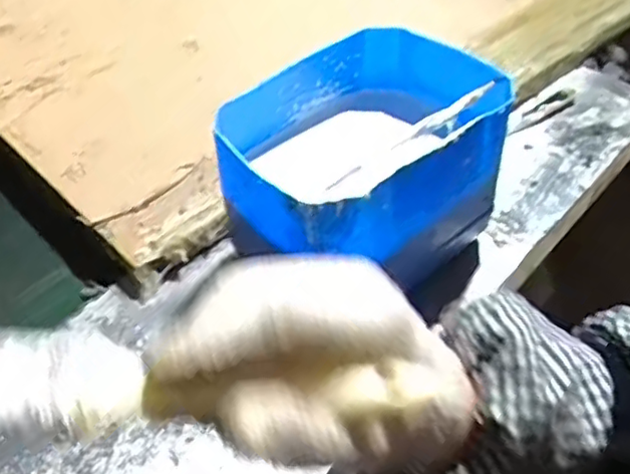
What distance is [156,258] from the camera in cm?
49.3

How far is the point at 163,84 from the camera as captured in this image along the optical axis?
637mm

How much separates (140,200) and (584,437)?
1.237 feet

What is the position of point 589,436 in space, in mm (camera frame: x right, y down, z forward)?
(117, 85, 288)

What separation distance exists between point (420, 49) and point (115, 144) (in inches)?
10.73

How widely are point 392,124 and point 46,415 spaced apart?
37.2 centimetres

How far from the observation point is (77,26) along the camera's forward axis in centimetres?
71.2

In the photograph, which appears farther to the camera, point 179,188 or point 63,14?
point 63,14

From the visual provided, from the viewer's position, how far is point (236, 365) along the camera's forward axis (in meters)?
0.210

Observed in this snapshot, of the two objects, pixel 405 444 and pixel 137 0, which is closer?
pixel 405 444

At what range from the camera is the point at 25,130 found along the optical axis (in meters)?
0.597

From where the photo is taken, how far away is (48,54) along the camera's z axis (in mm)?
685

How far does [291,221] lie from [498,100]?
176mm

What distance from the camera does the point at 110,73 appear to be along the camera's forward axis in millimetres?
658

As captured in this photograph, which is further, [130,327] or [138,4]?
[138,4]

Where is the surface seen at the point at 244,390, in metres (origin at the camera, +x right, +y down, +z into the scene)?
(-0.022, 0.047, 0.206)

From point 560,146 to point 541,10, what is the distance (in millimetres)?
122

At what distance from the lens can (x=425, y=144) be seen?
514mm

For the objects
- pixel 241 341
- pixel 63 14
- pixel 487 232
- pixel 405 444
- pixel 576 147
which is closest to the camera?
pixel 241 341

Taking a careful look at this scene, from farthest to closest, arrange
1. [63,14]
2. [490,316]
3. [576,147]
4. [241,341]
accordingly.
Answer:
[63,14], [576,147], [490,316], [241,341]

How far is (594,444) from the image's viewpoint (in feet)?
0.940

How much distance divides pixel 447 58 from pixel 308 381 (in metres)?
0.338

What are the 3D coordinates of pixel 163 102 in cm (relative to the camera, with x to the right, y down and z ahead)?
(-14.1, -12.4, 62.2)
